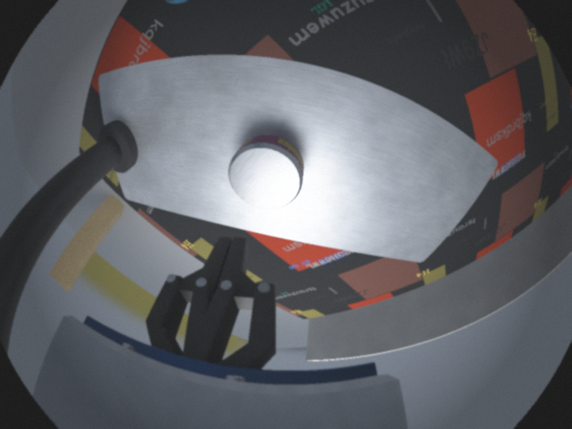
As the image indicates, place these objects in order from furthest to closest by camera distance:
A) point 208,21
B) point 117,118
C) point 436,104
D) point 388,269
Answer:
point 388,269
point 117,118
point 436,104
point 208,21

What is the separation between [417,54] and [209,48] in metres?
0.217

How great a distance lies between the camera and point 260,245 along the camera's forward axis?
0.338 meters

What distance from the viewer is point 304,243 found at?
0.321 meters

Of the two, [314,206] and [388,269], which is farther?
[388,269]

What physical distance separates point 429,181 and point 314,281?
0.303 m

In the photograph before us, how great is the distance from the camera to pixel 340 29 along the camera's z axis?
0.119 meters

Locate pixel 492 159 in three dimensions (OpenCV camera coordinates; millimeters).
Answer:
(309, -82, 162)

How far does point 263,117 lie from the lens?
0.632 feet

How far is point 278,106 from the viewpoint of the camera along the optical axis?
183 mm

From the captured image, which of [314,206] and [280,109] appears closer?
[280,109]

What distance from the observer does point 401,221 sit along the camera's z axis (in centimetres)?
26.4

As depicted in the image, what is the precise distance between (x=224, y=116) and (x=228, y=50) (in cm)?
7.7

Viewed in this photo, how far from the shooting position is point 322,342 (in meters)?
0.524

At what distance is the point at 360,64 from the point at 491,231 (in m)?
0.424

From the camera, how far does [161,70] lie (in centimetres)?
15.2

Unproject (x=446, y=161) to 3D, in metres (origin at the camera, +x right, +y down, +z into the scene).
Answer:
(0.211, -0.070, 0.187)
